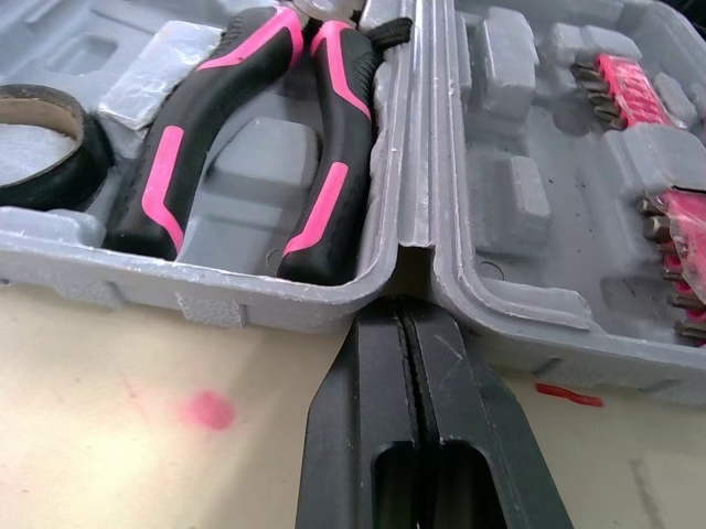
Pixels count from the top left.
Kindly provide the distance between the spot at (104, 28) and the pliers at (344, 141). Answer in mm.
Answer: It comes to 95 millimeters.
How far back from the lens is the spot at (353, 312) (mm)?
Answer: Close to 82 millimeters.
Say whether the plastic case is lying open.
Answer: Yes, it is open.
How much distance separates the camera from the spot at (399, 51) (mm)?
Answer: Approximately 136 millimeters.
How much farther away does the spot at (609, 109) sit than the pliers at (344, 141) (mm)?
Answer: Roughly 35 millimeters farther from the camera.
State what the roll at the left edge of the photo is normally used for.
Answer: Wrapping or sticking things together
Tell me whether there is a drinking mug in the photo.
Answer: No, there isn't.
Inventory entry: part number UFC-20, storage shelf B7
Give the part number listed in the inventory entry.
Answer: UFC-20
